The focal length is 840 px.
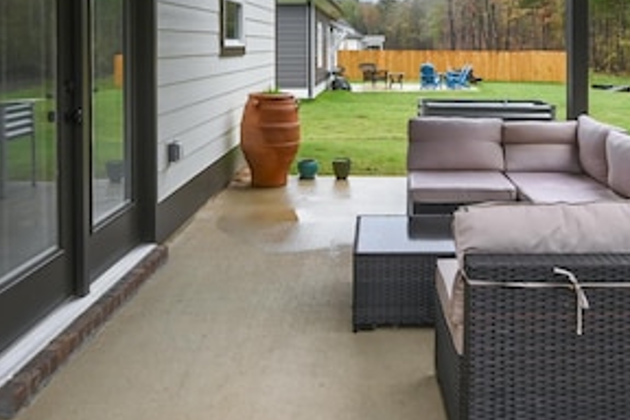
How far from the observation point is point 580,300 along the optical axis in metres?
2.31

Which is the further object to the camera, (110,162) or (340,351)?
(110,162)

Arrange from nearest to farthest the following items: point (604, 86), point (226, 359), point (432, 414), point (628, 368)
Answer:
1. point (628, 368)
2. point (432, 414)
3. point (226, 359)
4. point (604, 86)

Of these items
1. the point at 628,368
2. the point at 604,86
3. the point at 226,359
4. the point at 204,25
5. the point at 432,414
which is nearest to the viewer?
the point at 628,368

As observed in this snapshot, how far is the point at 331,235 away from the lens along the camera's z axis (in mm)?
6120

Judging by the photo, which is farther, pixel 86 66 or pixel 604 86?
pixel 604 86

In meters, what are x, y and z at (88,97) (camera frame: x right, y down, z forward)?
(-1.15, -0.58, 4.36)

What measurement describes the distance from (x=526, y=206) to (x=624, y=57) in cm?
1254

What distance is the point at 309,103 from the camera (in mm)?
17802

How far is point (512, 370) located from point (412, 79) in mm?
25044

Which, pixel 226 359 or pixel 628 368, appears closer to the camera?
pixel 628 368

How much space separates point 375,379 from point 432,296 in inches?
27.2

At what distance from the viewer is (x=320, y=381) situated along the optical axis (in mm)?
3378

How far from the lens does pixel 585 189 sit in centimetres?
529

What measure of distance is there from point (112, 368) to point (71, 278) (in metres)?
0.82

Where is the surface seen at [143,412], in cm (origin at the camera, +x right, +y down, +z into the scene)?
(-61, 72, 315)

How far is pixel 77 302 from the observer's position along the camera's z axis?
13.8 feet

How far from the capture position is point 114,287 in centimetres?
446

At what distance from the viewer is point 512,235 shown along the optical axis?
239 cm

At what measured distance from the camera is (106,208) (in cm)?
491

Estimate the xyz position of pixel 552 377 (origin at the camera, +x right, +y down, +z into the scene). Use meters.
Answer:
(0.67, 0.47, 2.35)

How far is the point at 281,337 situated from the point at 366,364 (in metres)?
0.53

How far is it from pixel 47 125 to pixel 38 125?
10 cm
